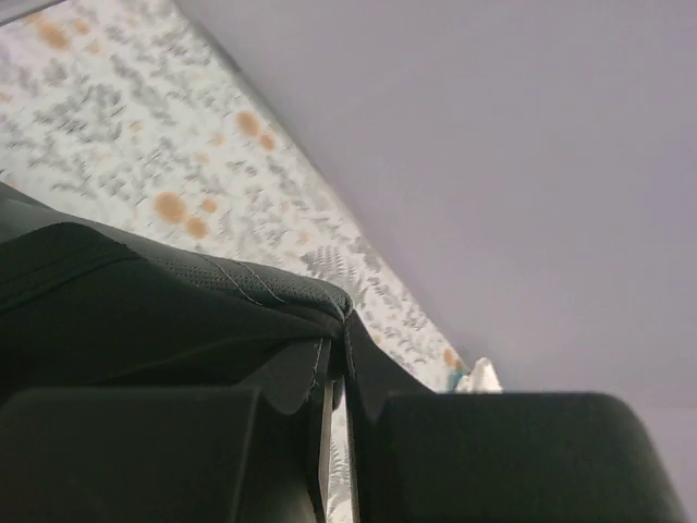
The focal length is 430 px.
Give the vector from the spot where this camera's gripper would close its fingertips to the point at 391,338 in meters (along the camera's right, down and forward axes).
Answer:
(0.077, 0.088, 0.475)

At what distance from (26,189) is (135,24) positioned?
205 mm

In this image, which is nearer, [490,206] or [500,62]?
[500,62]

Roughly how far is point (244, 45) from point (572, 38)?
1.258ft

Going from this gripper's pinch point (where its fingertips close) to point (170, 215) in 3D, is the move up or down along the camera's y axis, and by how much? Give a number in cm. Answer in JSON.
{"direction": "up", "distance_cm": 7.0}

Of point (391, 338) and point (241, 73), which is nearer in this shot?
point (241, 73)

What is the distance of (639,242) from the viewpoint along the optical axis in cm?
60.2

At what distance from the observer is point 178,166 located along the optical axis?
44.6 centimetres

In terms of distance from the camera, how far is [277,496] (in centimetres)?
4.7

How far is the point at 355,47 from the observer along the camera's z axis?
0.635 metres

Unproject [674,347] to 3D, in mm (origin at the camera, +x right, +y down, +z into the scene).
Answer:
(546, 133, 688)

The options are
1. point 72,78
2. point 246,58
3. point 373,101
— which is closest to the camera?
point 72,78

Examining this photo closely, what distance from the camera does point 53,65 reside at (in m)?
0.384

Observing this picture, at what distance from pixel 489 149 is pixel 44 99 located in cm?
55.1

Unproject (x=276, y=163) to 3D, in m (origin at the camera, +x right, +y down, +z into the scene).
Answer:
(-0.079, -0.125, 0.526)

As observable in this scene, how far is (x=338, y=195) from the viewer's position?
0.586m

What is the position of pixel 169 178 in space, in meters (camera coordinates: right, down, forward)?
(-0.176, -0.090, 0.440)

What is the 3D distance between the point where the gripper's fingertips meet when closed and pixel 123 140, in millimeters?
367

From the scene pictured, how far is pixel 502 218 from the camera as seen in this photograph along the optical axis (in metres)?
0.702

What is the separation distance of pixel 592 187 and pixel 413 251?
0.870ft

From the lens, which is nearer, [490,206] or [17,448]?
[17,448]

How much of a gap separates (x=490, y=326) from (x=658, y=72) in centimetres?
47.3

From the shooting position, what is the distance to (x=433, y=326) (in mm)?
690

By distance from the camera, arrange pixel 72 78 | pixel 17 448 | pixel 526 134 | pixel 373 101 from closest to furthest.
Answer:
1. pixel 17 448
2. pixel 72 78
3. pixel 526 134
4. pixel 373 101

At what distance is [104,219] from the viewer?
0.395 m

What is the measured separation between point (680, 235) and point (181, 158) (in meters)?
0.639

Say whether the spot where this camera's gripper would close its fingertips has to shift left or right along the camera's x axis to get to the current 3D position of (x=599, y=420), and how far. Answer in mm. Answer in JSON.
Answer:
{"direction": "right", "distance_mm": 21}
